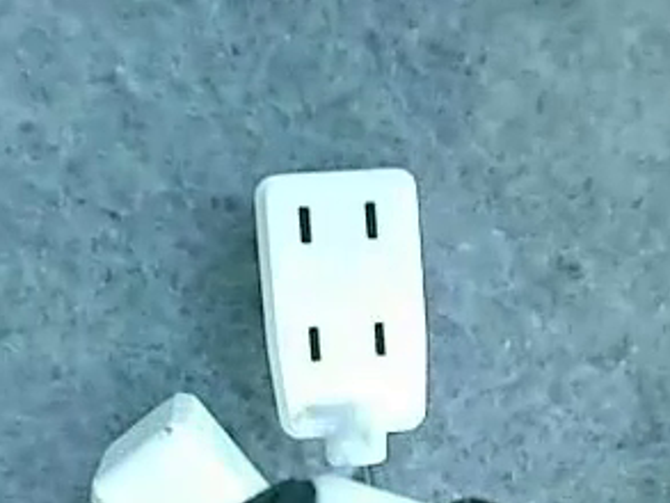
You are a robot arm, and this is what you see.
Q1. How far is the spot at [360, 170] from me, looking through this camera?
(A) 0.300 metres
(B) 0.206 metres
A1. B

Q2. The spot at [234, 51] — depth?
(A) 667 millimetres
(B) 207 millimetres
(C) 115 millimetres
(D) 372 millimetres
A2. B

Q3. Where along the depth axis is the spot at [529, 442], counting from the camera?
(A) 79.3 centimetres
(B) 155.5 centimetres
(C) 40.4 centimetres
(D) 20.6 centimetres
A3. D

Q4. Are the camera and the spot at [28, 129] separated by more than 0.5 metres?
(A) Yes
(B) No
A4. B

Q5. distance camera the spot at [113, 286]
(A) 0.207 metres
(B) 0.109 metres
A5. A

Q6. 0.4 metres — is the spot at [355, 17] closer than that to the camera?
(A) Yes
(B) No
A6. A

